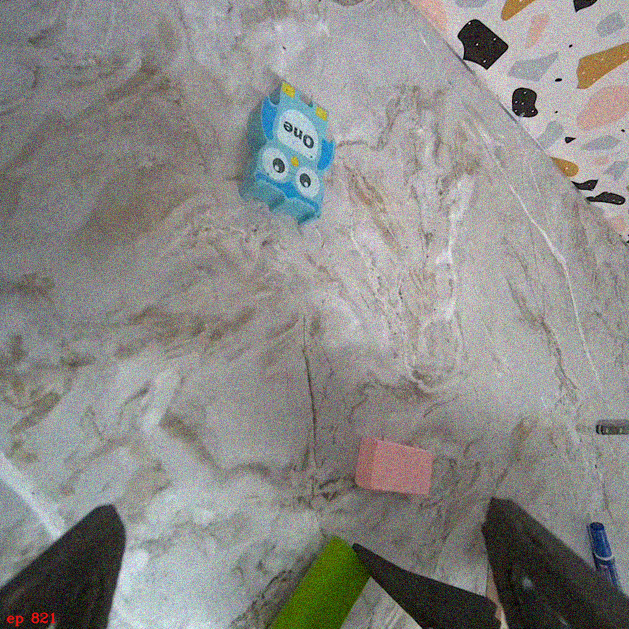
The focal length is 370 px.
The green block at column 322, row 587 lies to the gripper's right.
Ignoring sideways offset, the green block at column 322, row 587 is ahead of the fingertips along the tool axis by six centimetres.
